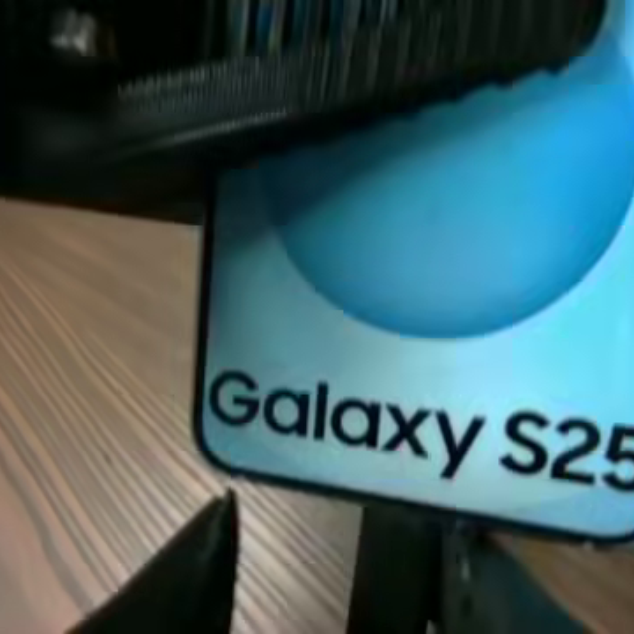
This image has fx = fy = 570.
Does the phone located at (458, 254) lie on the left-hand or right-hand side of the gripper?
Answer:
Right
